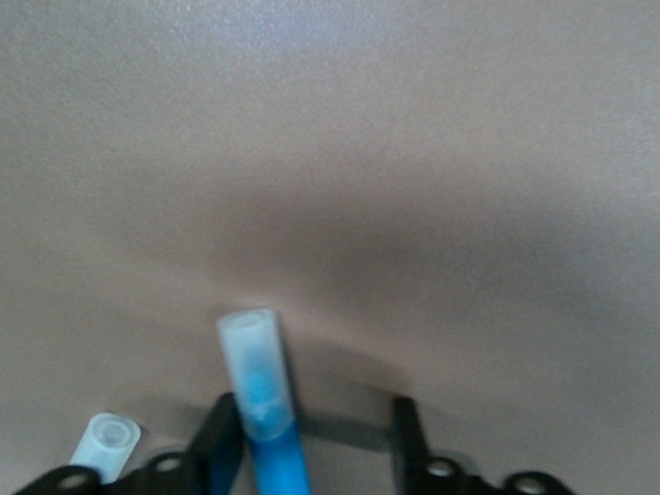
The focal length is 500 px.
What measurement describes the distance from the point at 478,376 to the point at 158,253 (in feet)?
0.334

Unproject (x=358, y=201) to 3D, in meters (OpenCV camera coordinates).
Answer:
(0.008, -0.013, 0.137)

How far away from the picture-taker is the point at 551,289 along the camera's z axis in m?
0.141

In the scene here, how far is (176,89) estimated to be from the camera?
0.433 feet

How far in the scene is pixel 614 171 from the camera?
0.131m

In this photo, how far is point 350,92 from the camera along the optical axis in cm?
13.0

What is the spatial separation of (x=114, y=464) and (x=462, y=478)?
11.1cm

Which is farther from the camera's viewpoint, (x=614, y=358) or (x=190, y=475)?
(x=614, y=358)

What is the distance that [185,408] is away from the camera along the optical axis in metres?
0.158

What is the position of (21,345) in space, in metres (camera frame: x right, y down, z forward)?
(-0.094, 0.030, 0.155)

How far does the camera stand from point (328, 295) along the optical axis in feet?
0.476

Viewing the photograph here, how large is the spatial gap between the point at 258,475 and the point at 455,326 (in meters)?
0.074

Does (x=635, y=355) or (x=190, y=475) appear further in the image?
(x=635, y=355)

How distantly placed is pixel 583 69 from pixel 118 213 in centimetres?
13.2

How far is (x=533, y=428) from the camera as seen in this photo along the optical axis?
153mm

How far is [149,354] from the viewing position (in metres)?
0.153

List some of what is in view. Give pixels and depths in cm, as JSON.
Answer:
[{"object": "blue marker", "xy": [280, 473], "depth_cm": 14.8}]
